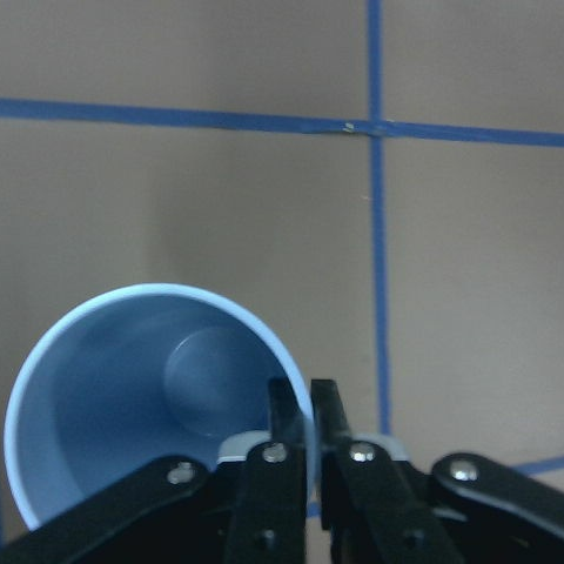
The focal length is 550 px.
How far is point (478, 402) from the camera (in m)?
0.406
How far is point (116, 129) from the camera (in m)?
0.287
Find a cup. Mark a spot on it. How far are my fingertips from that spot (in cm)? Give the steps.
Where the fingertips would meet: at (304, 413), depth ≈ 15.9 cm
Cup: at (154, 370), depth ≈ 22.5 cm
Ahead = object depth − fingertip depth = 22.5 − 15.9 = 6.6 cm
Right of the fingertips ≈ -5.6 cm
Down from the fingertips ≈ -0.2 cm
Total distance = √(ahead² + right² + down²) = √(6.6² + (-5.6)² + (-0.2)²) = 8.7 cm
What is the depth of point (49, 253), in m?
0.280
